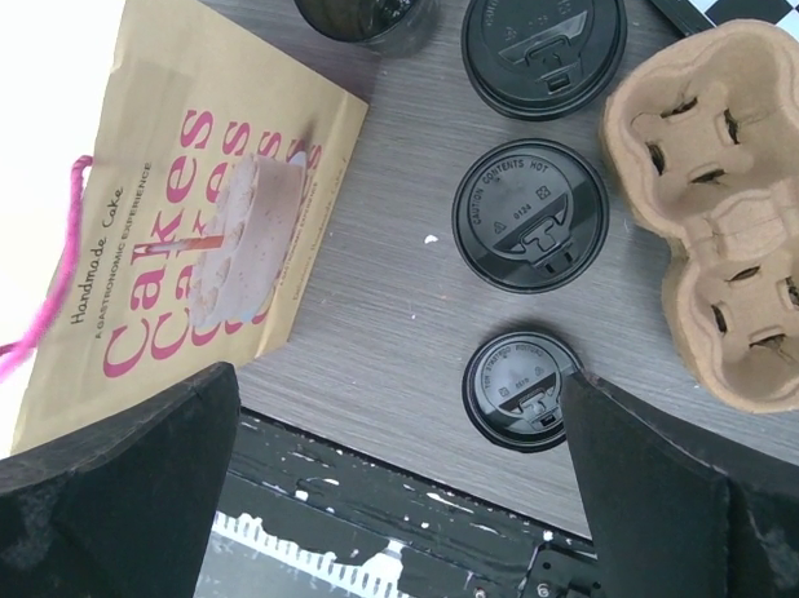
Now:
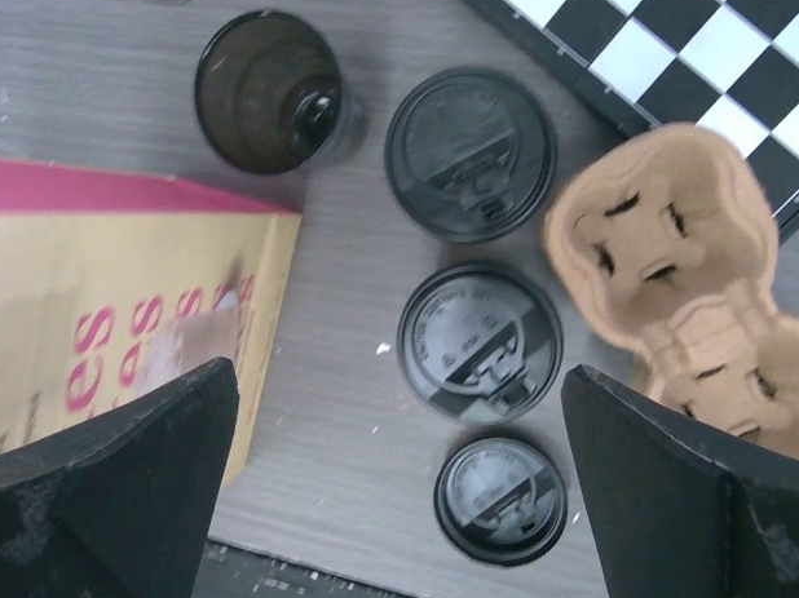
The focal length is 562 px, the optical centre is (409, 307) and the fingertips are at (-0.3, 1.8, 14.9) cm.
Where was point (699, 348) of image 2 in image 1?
[737, 238]
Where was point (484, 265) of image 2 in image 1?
[543, 141]
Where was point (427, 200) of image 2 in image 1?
[497, 72]
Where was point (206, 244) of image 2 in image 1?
[290, 92]
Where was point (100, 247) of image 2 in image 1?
[213, 48]
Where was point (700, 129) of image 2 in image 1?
[767, 26]
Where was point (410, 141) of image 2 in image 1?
[490, 12]
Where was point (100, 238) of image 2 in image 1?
[215, 38]
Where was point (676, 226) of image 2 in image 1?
[729, 132]
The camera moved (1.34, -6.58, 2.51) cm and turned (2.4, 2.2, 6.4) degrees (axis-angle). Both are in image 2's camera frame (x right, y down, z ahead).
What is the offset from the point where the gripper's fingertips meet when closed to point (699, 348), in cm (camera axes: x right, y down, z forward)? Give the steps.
In image 1: (737, 238)
Lens distortion: small
Corrected for the turn = (737, 238) rotated by (-2.4, -2.2, -6.4) degrees = (699, 229)
Shift in y = 229 - 348 = -119 px
Pixels from centre = 229 - 307 = -78 px
Depth = (focal length * move down - pixels from centre * move ahead) / shift = (562 * (-6.58) - (-78) * 2.51) / (-119) = (-3697.96 - (-195.78)) / (-119) = -3502.18 / (-119) = 29.4 cm
Right of the camera = (x - centre x) * depth / focal length = (699 - 409) * 29.4 / 562 = 15.2 cm
Down from the camera = (y - centre y) * depth / focal length = (348 - 307) * 29.4 / 562 = 2.1 cm
Offset = (right, down, depth) - fingertips = (15.2, 2.1, 29.4) - (-0.3, 1.8, 14.9) = (15.5, 0.3, 14.5) cm
Between the fingers? no
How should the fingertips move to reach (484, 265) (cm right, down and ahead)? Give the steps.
In image 1: (543, 141)
Lens distortion: small
Corrected for the turn = (543, 141) rotated by (-2.4, -2.2, -6.4) degrees = (501, 155)
Shift in y = 155 - 265 = -110 px
Pixels from centre = 155 - 307 = -152 px
Depth = (focal length * move down - pixels from centre * move ahead) / shift = (562 * (-6.58) - (-152) * 2.51) / (-110) = (-3697.96 - (-381.52)) / (-110) = -3316.44 / (-110) = 30.1 cm
Right of the camera = (x - centre x) * depth / focal length = (484 - 409) * 30.1 / 562 = 4.0 cm
Down from the camera = (y - centre y) * depth / focal length = (265 - 307) * 30.1 / 562 = -2.2 cm
Offset = (right, down, depth) - fingertips = (4.0, -2.2, 30.1) - (-0.3, 1.8, 14.9) = (4.3, -4.0, 15.2) cm
Between the fingers? no
